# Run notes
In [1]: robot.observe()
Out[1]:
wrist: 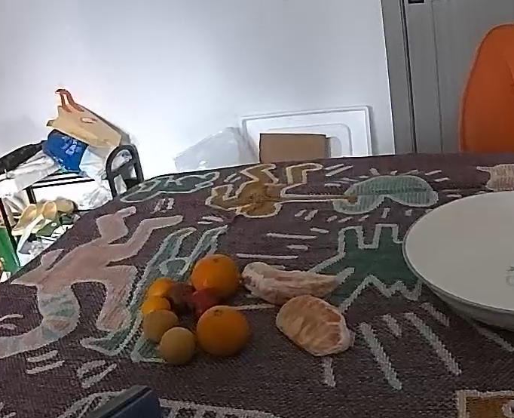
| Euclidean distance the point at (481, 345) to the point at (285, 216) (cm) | 30 |
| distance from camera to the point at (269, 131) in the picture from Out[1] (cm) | 204 |
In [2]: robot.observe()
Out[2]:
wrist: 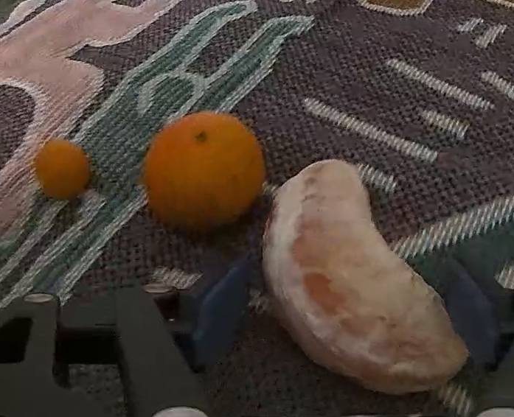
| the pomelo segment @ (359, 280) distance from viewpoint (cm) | 13 |
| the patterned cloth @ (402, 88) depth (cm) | 23 |
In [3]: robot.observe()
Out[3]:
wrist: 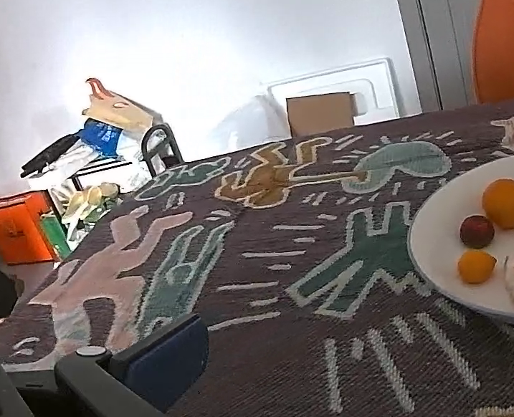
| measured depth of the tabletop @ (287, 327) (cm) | 38 |
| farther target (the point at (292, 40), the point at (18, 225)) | point at (18, 225) |
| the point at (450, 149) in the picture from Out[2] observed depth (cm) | 20 |
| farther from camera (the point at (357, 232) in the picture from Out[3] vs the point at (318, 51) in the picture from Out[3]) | point at (318, 51) in the picture from Out[3] |
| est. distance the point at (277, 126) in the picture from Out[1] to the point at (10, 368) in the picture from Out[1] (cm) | 168 |
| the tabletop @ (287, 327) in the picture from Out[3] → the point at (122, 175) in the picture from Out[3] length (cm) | 183 |
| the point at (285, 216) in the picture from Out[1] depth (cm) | 61 |
